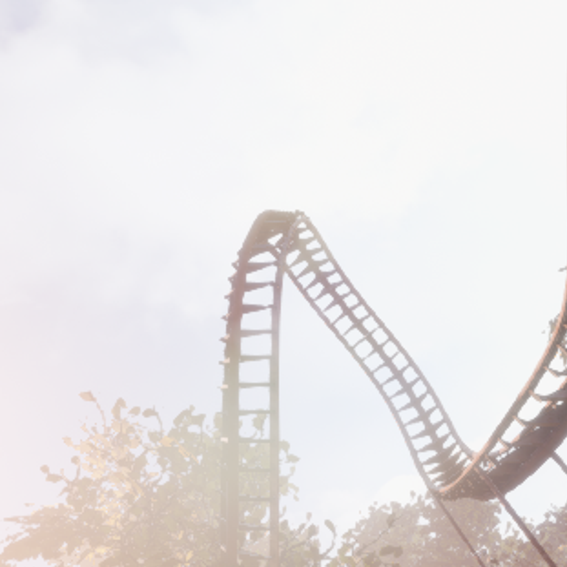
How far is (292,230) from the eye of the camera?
74.3 ft

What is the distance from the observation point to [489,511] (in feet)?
224

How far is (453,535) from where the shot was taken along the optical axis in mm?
68843

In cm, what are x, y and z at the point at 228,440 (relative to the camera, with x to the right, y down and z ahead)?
(-175, 512, 1890)

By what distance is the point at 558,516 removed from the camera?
255 ft

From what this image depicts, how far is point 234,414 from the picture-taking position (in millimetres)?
19024

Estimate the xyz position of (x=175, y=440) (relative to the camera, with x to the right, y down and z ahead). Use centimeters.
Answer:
(-435, 644, 2383)

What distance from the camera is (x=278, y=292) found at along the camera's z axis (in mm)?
20541

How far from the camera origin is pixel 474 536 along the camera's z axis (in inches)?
2671

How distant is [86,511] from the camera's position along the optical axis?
2184 centimetres

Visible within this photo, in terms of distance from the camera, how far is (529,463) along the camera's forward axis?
15537 millimetres
